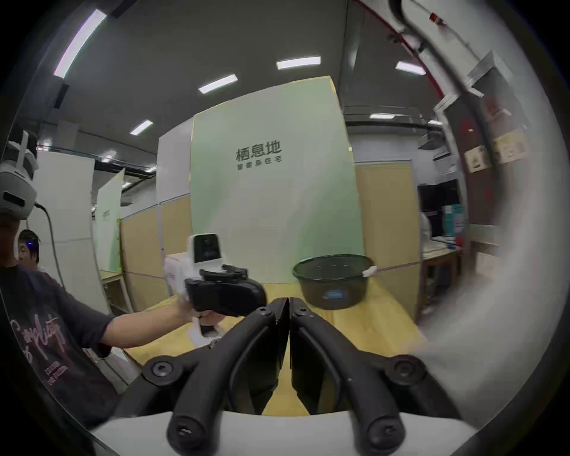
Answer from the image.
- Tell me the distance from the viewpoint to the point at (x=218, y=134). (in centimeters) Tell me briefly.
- The distance from the camera to the point at (x=218, y=134) is 106.6 cm.
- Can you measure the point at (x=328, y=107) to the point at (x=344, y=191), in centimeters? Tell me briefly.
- A string stretched from the point at (x=328, y=107) to the point at (x=344, y=191) would measure 57.3 cm.
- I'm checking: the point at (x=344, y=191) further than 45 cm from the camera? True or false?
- True.
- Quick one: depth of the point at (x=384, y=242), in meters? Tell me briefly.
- The point at (x=384, y=242) has a depth from the camera of 0.856 m.
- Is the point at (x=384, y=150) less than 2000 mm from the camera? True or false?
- False.
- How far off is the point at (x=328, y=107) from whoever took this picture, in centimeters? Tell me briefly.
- The distance from the camera to the point at (x=328, y=107) is 87.8 cm.
